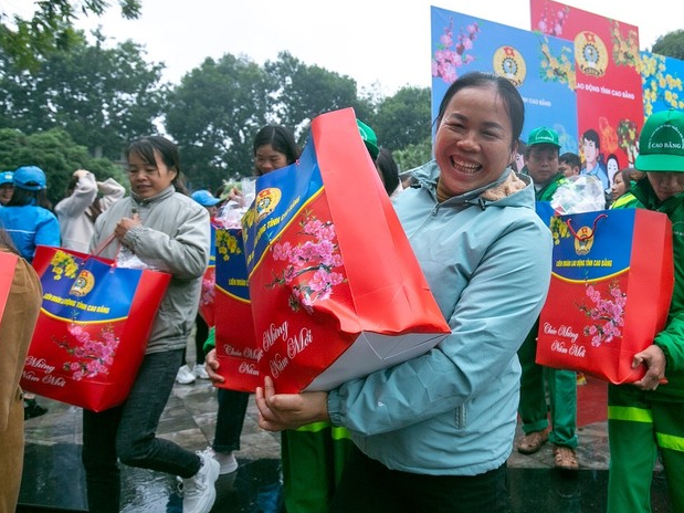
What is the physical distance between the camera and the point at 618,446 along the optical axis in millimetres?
2247

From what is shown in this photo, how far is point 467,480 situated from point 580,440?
2.97m

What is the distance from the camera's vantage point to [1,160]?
18.8m

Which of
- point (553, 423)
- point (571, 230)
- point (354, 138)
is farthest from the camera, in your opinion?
point (553, 423)

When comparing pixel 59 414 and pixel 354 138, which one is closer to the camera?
pixel 354 138

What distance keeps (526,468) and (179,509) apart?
1999 millimetres

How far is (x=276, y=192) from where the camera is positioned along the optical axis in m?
1.36

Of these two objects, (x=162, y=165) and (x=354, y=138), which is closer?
(x=354, y=138)

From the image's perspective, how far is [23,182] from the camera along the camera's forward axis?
15.1 feet

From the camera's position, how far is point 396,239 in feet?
3.87

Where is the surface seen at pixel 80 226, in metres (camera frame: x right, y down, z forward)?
(-2.24, -0.26, 5.11)

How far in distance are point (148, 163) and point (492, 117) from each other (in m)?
1.88

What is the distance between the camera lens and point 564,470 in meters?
3.36

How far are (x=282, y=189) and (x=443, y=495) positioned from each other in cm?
81

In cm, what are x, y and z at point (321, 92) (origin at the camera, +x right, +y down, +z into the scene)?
(-153, -1210, 4332)

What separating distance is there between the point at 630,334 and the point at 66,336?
2162 millimetres

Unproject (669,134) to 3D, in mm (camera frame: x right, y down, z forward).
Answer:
(1198, -447, 2111)

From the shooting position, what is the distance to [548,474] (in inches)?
134

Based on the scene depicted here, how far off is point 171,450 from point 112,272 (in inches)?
35.8

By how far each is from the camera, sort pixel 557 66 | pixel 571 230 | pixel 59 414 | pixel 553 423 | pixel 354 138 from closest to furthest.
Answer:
pixel 354 138, pixel 571 230, pixel 553 423, pixel 59 414, pixel 557 66

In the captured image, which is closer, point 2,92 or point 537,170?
point 537,170

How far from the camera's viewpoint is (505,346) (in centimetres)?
128

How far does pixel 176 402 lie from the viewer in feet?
17.2
